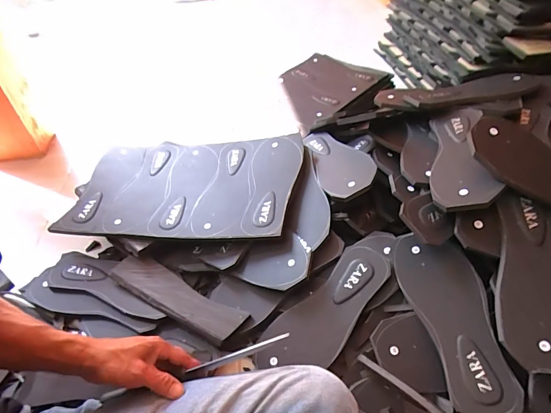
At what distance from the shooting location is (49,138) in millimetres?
976

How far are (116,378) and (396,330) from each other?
0.36m

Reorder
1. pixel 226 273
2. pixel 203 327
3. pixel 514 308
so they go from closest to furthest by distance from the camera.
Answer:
pixel 514 308, pixel 203 327, pixel 226 273

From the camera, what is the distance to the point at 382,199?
611mm

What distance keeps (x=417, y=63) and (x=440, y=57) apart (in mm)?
168

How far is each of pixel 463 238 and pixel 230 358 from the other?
35.5 centimetres

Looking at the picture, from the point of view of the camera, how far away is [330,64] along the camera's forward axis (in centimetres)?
104.2

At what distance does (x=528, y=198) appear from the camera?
47.7 cm

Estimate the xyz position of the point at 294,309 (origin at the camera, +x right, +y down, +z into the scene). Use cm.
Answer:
(2.9, 15.9, 54.5)

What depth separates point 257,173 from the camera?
0.69 m

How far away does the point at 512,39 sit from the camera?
762mm

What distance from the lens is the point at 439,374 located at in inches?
18.48

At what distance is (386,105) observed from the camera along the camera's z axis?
2.241 feet

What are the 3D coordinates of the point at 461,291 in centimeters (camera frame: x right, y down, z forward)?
(25.8, 11.7, 48.7)

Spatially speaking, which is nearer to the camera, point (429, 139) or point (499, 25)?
point (429, 139)

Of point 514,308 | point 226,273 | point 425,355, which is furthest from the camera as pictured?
point 226,273

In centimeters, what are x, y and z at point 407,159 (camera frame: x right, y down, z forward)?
(22.7, -8.1, 60.6)

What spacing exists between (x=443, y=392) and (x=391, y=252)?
0.651ft

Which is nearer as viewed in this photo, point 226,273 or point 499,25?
point 226,273

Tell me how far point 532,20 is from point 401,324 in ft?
2.30

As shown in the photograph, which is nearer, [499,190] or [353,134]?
[499,190]

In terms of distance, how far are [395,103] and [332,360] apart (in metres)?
0.49

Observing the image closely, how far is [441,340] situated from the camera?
47.5cm
